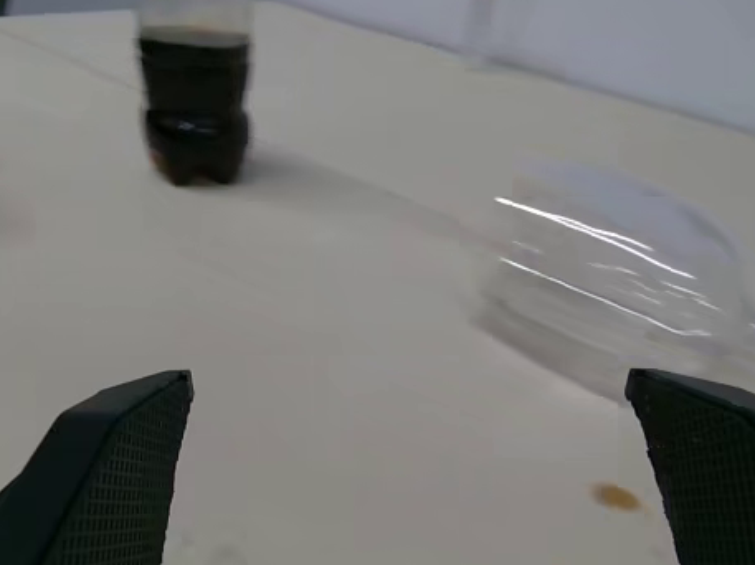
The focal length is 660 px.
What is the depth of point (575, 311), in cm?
26.1
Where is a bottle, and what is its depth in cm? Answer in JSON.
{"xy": [194, 22], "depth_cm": 32.6}
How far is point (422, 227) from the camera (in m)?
0.36
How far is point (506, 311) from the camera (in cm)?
28.7
